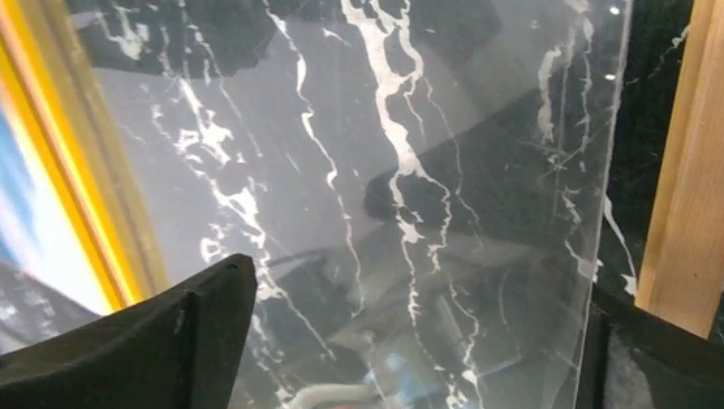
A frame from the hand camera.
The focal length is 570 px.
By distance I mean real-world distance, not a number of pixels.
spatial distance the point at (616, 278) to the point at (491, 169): 2.0 in
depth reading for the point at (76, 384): 3.0 in
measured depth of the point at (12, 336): 27.2 in
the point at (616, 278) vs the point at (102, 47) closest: The point at (616, 278)
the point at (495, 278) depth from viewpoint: 7.5 in
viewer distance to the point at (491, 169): 6.7 in
